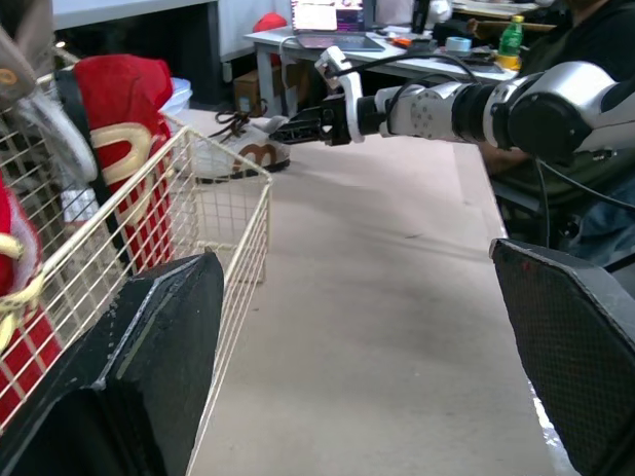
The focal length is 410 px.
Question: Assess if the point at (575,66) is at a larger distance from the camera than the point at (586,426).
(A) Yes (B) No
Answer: (A)

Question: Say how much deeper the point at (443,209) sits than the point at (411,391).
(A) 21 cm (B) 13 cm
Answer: (A)

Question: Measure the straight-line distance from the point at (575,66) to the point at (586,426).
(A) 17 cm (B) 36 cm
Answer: (B)

